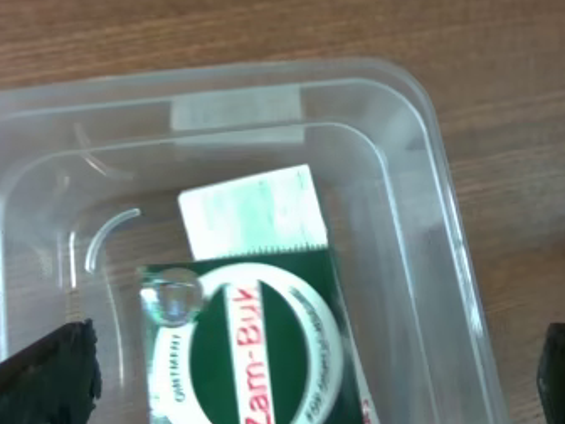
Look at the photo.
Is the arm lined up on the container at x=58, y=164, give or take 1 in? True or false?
false

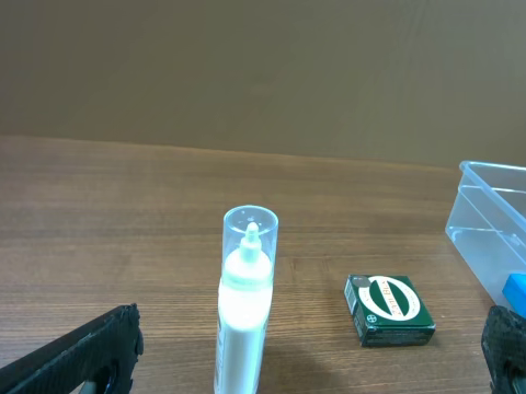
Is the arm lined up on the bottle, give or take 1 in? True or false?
false

